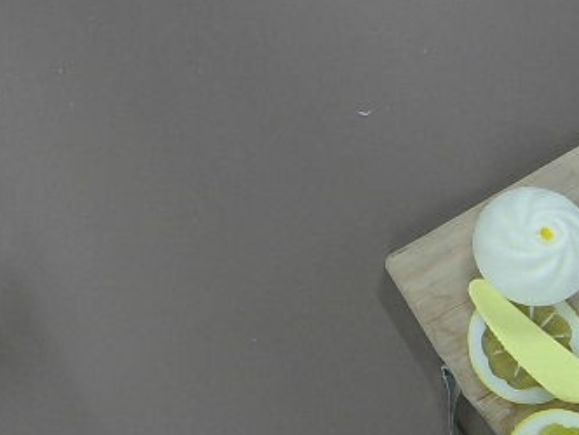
Find which of the surface at (525,362) and the surface at (513,0) lies farther from the camera. Probably the surface at (513,0).
If I'm looking through this camera, how far away is the surface at (93,404)? Maybe 0.453 metres.
How far is it from the surface at (93,404) over to the surface at (183,423)? Best guess: 0.052 metres.
For this image, determine the depth of the surface at (222,70). Estimated at 0.488 metres.
Say the depth of the surface at (204,212). The depth is 0.470 metres.
What's the length of the vector from the surface at (222,70) to the surface at (513,0)? 0.179 metres
Looking at this photo, what's the depth of the surface at (365,407)? 0.441 metres or so.
